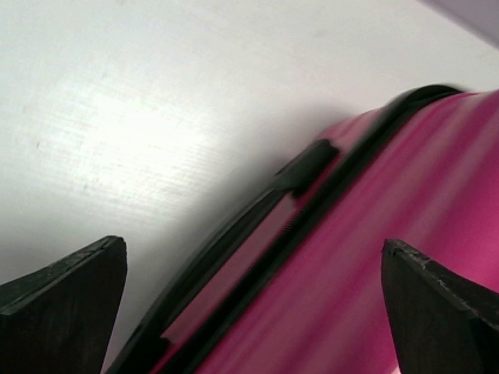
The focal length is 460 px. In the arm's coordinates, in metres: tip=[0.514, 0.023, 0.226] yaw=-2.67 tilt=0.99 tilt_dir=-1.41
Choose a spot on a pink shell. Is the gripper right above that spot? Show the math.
Pink shell: at (465, 262)
Where the gripper would land: (139, 227)
Error right in the picture ≈ 0.086 m
Error up in the picture ≈ -0.008 m
Picture right, in the arm's axes = (cos(yaw), sin(yaw)) = (cos(-2.67), sin(-2.67)) = (-0.891, -0.454)
Picture up, in the arm's axes = (-sin(yaw), cos(yaw)) = (0.454, -0.891)
Move = error right * picture right + error up * picture up = 0.086 * (-0.891, -0.454) + (-0.008) * (0.454, -0.891) = (-0.080, -0.032) m
Goal = tip + move = (0.514, 0.023) + (-0.080, -0.032) = (0.434, -0.009) m
Length of the move = sqrt((-0.080)^2 + (-0.032)^2) = 0.086 m
Lined up (within 0.02 m)? 0.086 >= 0.02, so no
